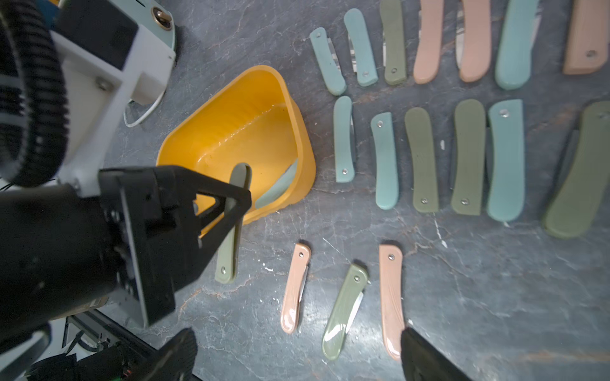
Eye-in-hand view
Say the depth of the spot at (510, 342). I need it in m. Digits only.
0.179
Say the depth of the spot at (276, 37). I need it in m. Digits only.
0.342
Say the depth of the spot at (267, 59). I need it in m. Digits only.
0.348
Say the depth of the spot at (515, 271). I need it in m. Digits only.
0.182
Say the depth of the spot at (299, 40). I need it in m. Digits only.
0.318
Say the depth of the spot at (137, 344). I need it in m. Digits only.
0.431
